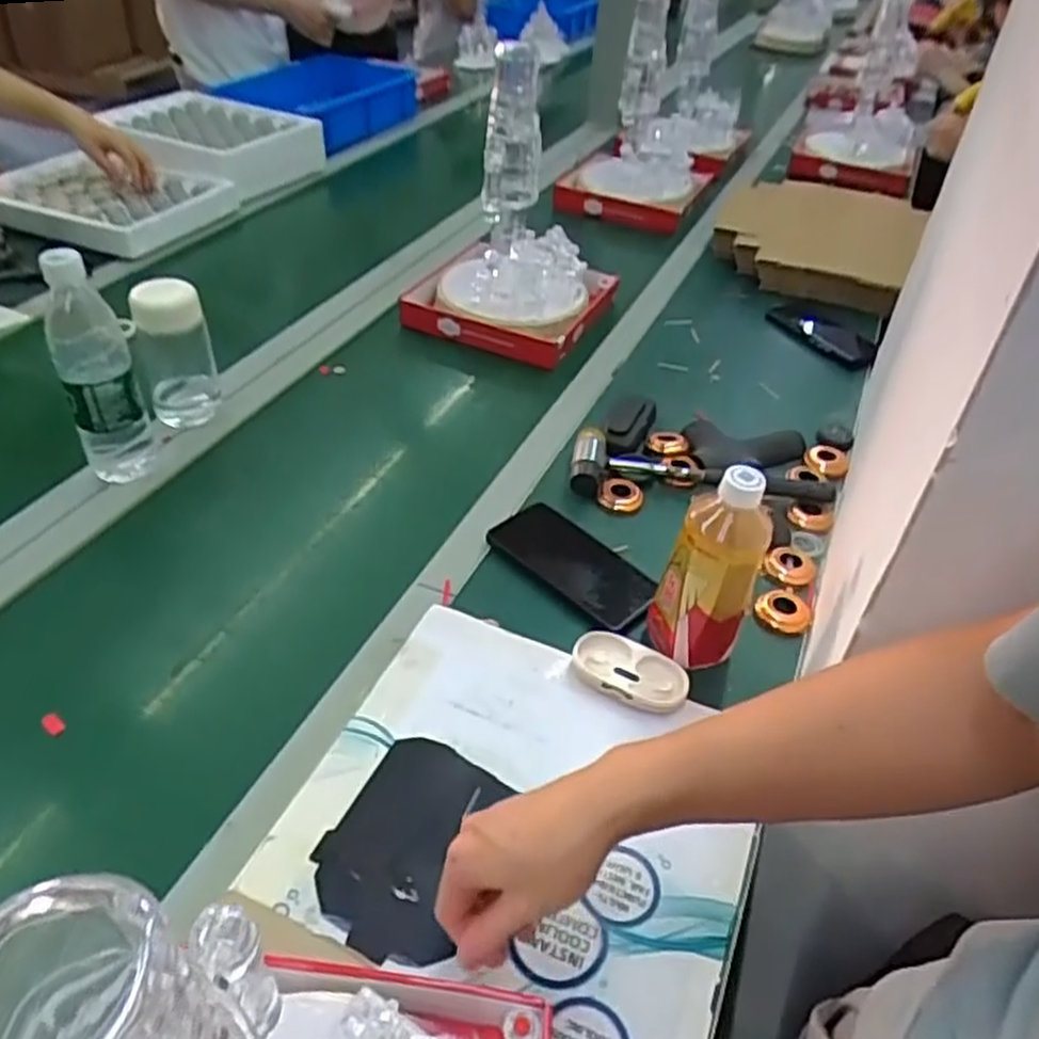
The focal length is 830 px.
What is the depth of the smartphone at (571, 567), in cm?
78.2
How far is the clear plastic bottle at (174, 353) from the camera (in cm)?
90.8
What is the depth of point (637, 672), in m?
0.671
